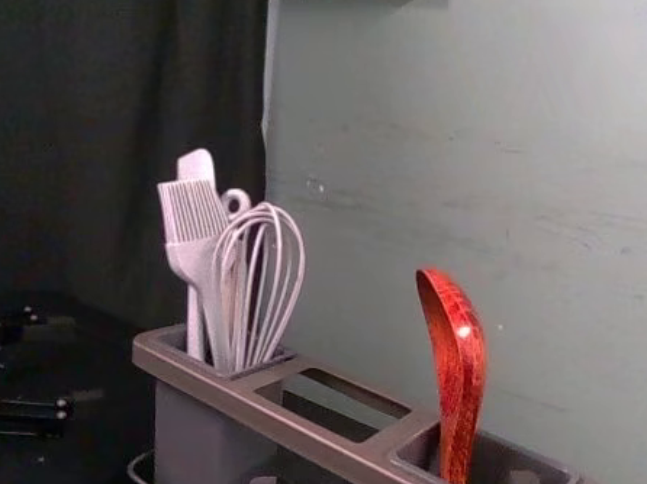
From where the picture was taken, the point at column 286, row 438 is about 9.4 in away.
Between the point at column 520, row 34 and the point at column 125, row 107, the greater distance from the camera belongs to the point at column 125, row 107.
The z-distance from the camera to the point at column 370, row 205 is 33.9 in.
